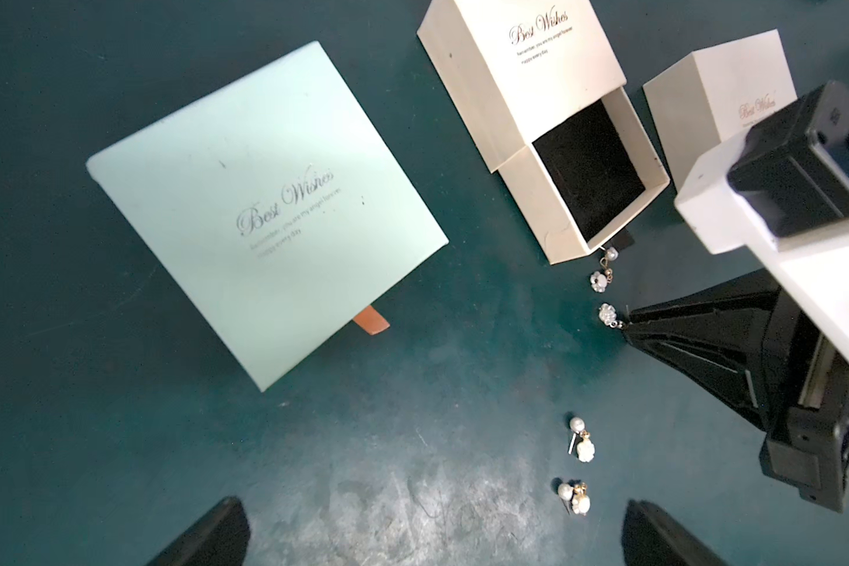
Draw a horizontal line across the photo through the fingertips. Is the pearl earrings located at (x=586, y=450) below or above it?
The pearl earrings located at (x=586, y=450) appears above the fingertips in the photo.

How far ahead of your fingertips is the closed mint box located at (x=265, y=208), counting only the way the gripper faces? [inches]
I'd say 3.0 in.

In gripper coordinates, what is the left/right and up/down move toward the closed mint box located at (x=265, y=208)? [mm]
Go 61 mm to the left and 55 mm up.

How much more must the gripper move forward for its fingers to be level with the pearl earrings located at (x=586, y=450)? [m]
Looks like 0.101 m.

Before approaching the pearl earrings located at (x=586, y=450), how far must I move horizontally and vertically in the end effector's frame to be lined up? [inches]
In the gripper's own frame, pointing the fingers straight at the pearl earrings located at (x=586, y=450) calls for a shift of 3.3 in to the right and 3.1 in down.

